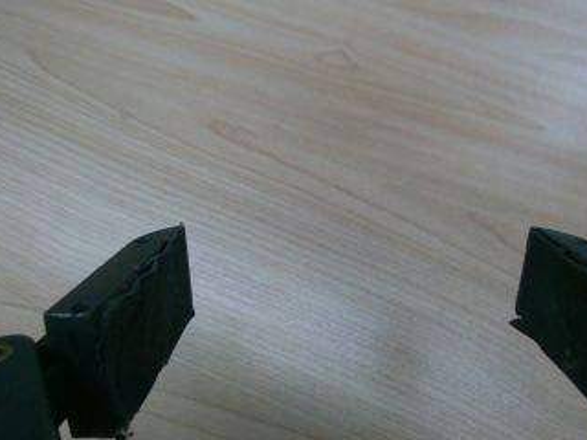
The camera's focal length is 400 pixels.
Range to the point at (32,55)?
18.6 centimetres
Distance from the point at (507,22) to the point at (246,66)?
14.1 centimetres
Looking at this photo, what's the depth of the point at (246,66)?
18.8 centimetres
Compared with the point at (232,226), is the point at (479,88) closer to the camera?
No
